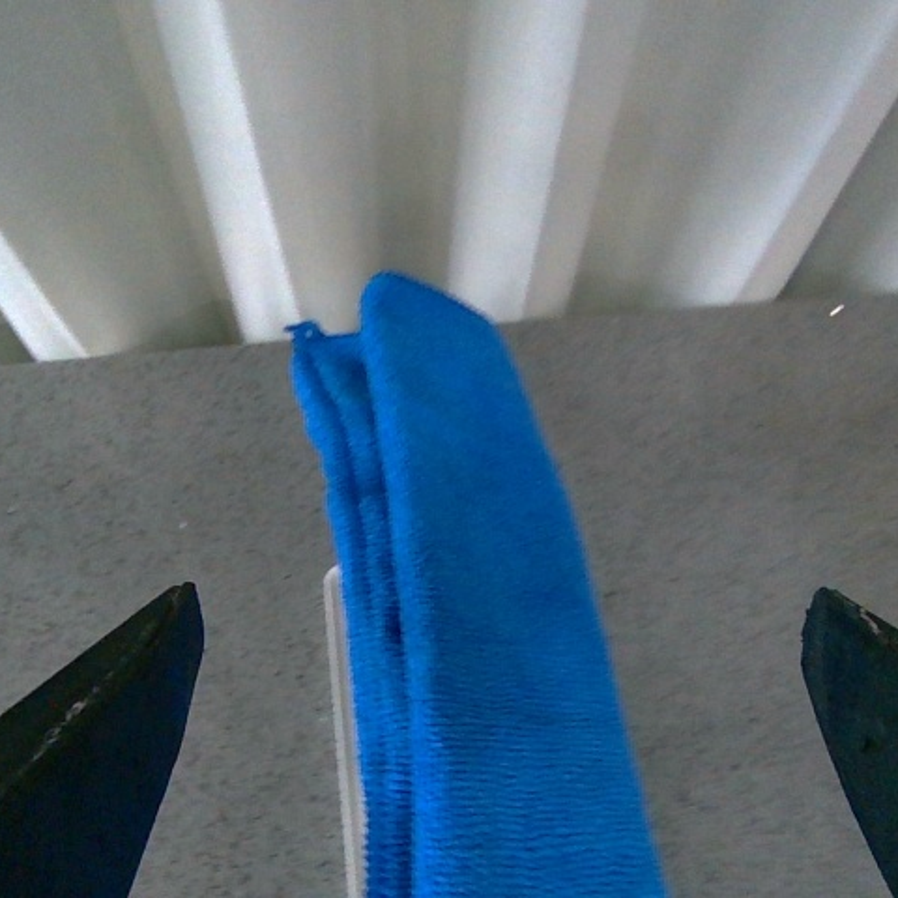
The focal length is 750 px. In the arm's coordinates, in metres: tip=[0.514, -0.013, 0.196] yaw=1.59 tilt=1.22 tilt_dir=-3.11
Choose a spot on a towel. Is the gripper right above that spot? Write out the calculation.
Towel: at (498, 777)
Going straight down, the gripper lands at: (465, 832)
Error right in the picture ~ 0.009 m
Error up in the picture ~ 0.017 m
Picture right, in the arm's axes = (cos(yaw), sin(yaw)) = (cos(1.59), sin(1.59)) = (-0.019, 1.000)
Picture up, in the arm's axes = (-sin(yaw), cos(yaw)) = (-1.000, -0.019)
Move = error right * picture right + error up * picture up = 0.009 * (-0.019, 1.000) + 0.017 * (-1.000, -0.019) = (-0.017, 0.009) m
New position = tip + move = (0.514, -0.013) + (-0.017, 0.009) = (0.497, -0.004) m
Distance to move = sqrt((-0.017)**2 + 0.009**2) = 0.019 m
Lined up (within 0.02 m)? 0.019 < 0.02, so yes
